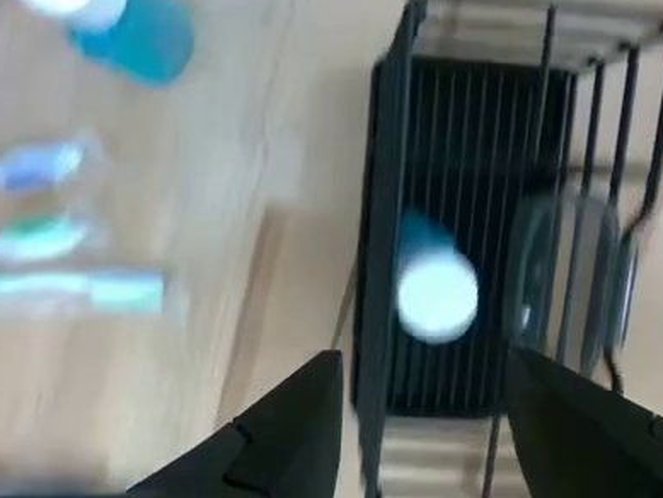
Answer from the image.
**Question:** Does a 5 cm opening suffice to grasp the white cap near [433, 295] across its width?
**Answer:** yes

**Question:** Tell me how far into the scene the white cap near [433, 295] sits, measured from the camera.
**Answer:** around 15.3 cm

